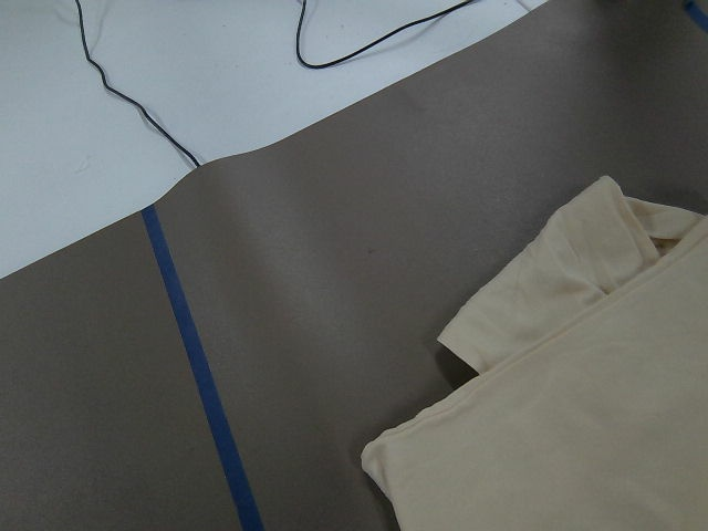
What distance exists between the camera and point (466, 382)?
26.8 cm

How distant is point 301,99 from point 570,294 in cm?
36.3

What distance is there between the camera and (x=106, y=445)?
0.939 feet

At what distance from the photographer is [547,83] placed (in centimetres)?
34.9

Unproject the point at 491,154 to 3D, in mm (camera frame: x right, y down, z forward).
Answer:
(88, -73, 331)

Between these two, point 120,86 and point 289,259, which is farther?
point 120,86

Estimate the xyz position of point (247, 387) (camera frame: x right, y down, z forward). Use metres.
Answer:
(-0.060, 0.067, 0.287)

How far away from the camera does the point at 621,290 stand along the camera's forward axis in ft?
0.898

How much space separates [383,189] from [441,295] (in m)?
0.084

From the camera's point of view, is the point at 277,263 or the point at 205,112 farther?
the point at 205,112

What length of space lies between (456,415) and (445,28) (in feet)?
1.448

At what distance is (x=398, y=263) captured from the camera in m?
0.306

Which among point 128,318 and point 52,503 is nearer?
point 52,503

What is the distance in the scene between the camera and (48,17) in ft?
2.278

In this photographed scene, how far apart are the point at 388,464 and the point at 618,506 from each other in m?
0.104

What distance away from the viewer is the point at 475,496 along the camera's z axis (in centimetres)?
24.1

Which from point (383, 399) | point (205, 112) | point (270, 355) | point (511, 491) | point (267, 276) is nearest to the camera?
point (511, 491)

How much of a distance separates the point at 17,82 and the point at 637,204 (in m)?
0.705

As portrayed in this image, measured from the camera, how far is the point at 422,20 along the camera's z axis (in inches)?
21.98

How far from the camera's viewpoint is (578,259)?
0.286m

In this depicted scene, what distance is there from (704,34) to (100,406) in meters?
0.454

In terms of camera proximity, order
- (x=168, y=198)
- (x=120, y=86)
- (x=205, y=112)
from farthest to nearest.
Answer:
(x=120, y=86) → (x=205, y=112) → (x=168, y=198)

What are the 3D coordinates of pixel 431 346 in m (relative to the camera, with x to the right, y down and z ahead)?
(0.042, 0.043, 0.279)
